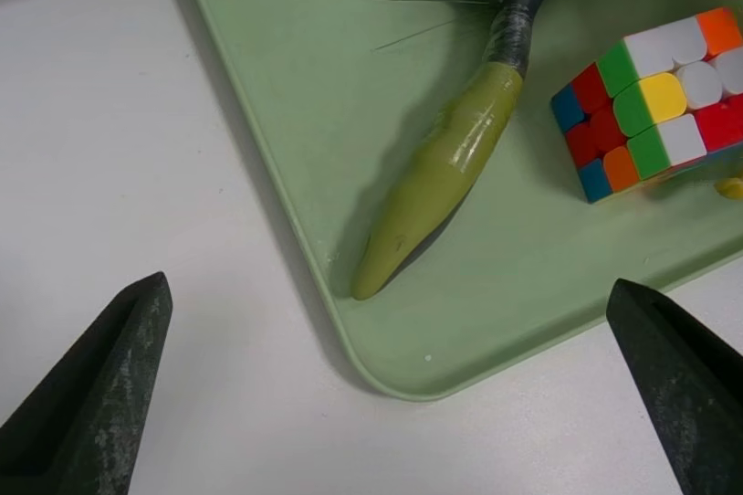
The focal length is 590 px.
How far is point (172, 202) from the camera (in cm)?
24.8
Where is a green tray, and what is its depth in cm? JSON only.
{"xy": [503, 291], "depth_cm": 26.8}
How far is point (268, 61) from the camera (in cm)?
25.8
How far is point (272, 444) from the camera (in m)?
0.25
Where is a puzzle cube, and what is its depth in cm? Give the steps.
Location: (665, 102)
Edges: (633, 35), (685, 167)
Size in the image = sqrt((685 - 633)**2 + (167 - 35)**2) = 142 px
Real size ~ 5.6 cm
Depth = focal length * real size / size in the image = 590 * 5.6 / 142 = 23.3 cm
